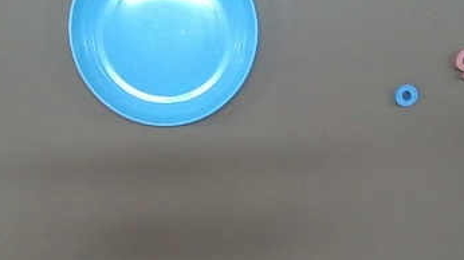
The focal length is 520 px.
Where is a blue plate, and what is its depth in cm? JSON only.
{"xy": [164, 19], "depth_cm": 55.8}
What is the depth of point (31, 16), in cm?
55.8
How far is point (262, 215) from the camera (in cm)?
61.6
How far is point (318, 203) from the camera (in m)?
0.615
